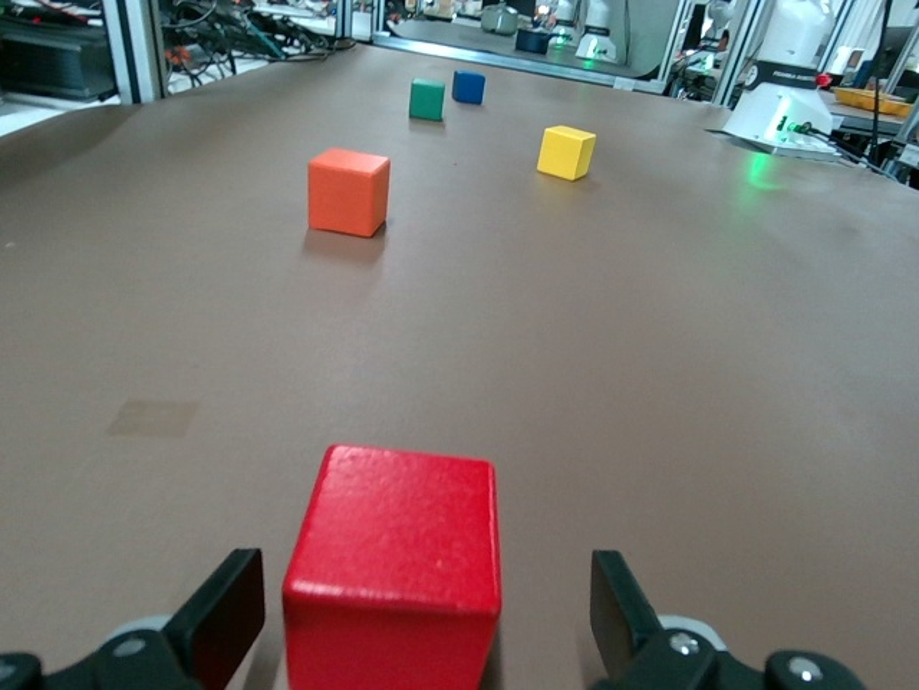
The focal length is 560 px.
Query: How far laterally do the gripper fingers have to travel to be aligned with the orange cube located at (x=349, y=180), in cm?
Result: 7.1cm to the left
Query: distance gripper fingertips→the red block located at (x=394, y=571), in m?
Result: 0.035m
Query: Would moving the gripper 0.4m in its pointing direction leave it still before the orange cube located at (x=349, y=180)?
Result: no
